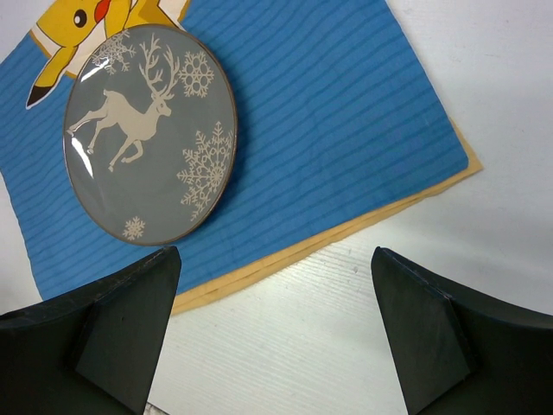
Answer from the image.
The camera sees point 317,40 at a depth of 11.0 in.
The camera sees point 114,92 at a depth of 13.9 in.
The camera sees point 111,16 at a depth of 14.2 in.
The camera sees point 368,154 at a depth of 10.6 in.
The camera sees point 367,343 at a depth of 11.2 in.
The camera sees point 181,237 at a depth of 12.7 in.
